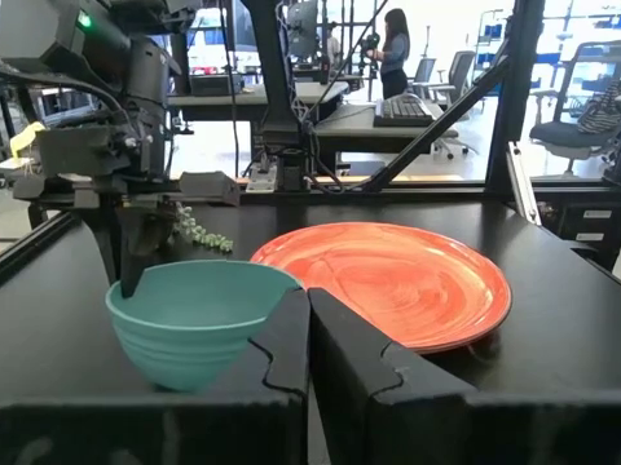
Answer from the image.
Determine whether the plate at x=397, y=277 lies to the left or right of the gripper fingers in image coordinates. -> Right.
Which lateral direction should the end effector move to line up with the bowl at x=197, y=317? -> Left.
